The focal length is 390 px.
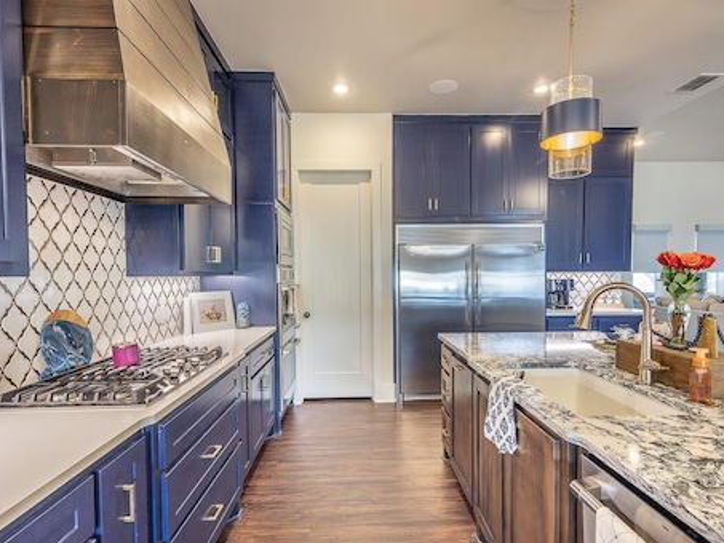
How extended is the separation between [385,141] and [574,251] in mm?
2434

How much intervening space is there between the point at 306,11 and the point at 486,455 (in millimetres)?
2713

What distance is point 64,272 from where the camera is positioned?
5.80ft

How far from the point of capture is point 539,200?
4.30 m

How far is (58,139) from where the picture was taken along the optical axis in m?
1.24

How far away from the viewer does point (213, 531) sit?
1679mm

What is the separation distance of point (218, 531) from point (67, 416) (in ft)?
3.11

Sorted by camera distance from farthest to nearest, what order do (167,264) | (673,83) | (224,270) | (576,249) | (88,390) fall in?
(576,249) > (673,83) > (224,270) > (167,264) > (88,390)

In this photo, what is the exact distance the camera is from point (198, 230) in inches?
99.7

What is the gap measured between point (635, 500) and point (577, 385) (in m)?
1.06

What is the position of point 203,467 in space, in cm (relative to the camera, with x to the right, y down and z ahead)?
(-66, 82, 159)

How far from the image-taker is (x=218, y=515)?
5.66 feet

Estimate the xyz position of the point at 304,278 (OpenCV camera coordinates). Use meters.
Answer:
(-0.62, 0.09, 4.22)

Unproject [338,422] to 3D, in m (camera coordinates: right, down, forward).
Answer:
(-0.22, 1.37, 3.48)

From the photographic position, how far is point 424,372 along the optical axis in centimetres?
401

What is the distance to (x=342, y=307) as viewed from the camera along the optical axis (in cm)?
423

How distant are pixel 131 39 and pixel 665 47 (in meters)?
3.47

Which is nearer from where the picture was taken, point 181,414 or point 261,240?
point 181,414

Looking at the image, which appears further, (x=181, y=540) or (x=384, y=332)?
(x=384, y=332)

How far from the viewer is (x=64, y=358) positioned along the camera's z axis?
1621 mm

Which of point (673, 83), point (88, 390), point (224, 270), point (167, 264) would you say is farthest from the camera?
point (673, 83)

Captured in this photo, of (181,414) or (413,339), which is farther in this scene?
(413,339)

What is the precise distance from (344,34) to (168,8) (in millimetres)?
1246
